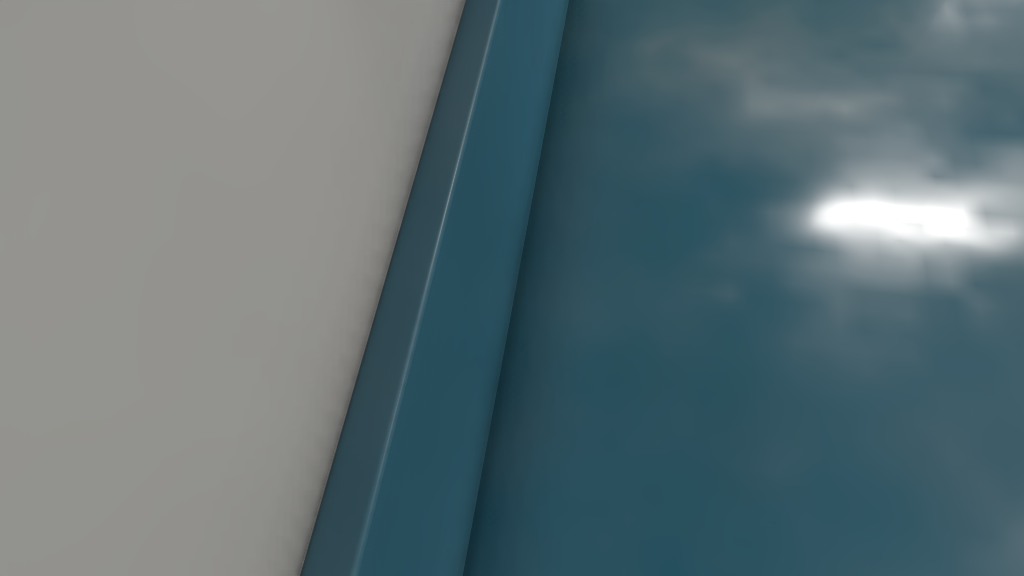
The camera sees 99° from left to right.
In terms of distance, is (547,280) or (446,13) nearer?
(446,13)

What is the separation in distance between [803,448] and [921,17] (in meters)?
0.26

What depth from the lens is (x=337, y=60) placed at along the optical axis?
7.9 cm

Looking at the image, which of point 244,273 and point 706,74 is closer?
point 244,273

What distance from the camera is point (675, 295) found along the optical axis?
21.9 cm

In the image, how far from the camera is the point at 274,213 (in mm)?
68

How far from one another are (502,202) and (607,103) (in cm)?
13.5

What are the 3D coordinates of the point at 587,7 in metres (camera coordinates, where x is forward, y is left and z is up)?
(0.293, -0.050, 0.186)

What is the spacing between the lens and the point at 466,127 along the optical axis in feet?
0.39

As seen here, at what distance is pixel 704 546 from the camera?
0.596ft

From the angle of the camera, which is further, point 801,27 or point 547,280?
point 801,27

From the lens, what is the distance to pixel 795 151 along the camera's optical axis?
0.24 metres

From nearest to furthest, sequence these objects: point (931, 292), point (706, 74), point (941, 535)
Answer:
point (941, 535), point (931, 292), point (706, 74)

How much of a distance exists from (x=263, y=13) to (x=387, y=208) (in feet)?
0.16

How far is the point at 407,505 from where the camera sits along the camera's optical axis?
0.358 ft

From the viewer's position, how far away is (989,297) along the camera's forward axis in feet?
0.66

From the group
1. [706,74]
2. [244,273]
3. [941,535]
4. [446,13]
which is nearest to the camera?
[244,273]

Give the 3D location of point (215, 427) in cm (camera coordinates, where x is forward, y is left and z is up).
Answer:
(6.2, 4.2, -2.0)

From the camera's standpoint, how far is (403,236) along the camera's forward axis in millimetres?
110

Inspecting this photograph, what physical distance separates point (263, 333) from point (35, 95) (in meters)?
0.04

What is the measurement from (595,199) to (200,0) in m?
0.21

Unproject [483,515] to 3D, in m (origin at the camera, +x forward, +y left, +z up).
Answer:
(0.195, 0.013, -0.101)

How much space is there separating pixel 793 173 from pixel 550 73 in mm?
143
